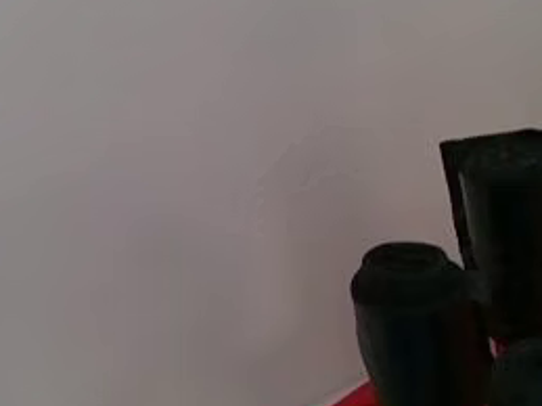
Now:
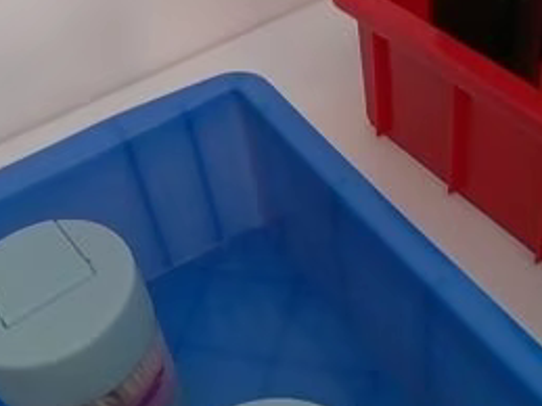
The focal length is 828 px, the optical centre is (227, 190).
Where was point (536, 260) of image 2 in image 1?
out of view
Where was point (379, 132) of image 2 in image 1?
out of view
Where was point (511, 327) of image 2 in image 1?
out of view
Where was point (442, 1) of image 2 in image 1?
out of view
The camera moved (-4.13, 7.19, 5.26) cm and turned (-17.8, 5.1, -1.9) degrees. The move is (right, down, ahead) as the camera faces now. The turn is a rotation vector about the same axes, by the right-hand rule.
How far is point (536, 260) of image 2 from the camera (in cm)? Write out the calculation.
Same point in image 1: out of view, so can't triangulate
Depth ≈ 29.1 cm
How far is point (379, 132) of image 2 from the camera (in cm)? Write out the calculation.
Same point in image 1: out of view, so can't triangulate
Depth ≈ 35.3 cm
